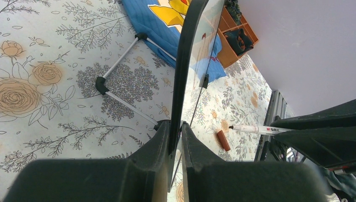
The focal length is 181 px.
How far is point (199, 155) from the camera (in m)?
0.079
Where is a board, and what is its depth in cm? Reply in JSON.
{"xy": [187, 63], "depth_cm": 9.3}
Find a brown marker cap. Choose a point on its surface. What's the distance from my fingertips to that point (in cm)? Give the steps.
Where the fingertips would meet: pixel (176, 125), depth ~ 14.9 cm
Brown marker cap: pixel (223, 139), depth ~ 36.2 cm
Ahead = object depth - fingertip depth = 36.2 - 14.9 = 21.3 cm
Right of the fingertips ~ 9.2 cm
Down from the fingertips ~ 5.6 cm
Total distance = sqrt(ahead**2 + right**2 + down**2) = sqrt(21.3**2 + 9.2**2 + 5.6**2) = 23.9 cm
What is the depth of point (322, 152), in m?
0.208
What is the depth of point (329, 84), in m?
0.711
